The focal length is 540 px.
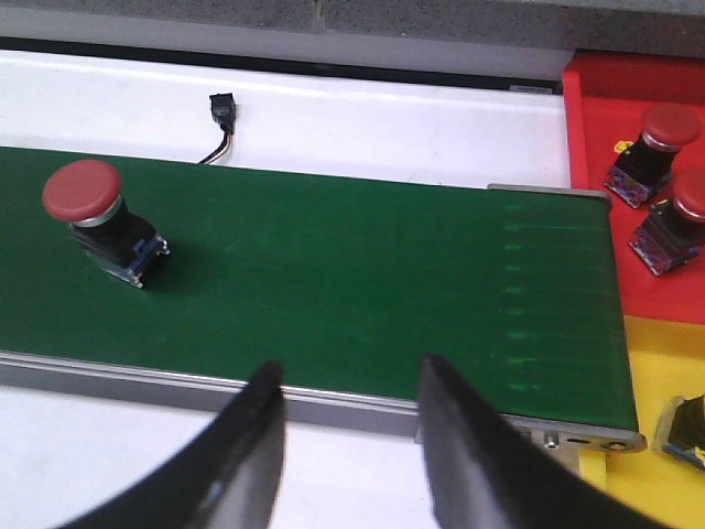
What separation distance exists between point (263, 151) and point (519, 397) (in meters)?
0.297

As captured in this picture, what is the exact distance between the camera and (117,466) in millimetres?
337

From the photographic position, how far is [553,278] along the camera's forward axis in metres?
0.322

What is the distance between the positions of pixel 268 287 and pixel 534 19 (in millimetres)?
298

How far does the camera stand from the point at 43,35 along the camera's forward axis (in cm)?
54.2

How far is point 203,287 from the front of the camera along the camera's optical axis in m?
0.326

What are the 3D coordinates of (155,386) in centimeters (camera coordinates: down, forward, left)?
(7.7, 31.3, 11.1)

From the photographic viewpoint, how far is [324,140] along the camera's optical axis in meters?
0.477

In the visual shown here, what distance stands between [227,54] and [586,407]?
43.8 cm

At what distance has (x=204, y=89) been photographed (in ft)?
1.691

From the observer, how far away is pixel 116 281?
0.329m

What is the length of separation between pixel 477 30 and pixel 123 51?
0.341 meters

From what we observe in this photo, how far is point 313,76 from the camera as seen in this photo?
0.520 metres

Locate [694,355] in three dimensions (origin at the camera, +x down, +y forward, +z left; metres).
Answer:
(0.067, 0.357, -0.225)

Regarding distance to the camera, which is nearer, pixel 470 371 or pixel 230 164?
pixel 470 371

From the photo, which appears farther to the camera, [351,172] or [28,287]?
[351,172]

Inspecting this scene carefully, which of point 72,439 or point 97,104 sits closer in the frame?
point 72,439

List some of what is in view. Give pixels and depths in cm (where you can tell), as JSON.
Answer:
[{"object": "black cable plug", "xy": [223, 111]}, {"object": "red button", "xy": [97, 220], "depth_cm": 27.3}, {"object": "yellow tray", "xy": [651, 441]}, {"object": "red tray", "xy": [600, 122], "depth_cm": 47.4}]
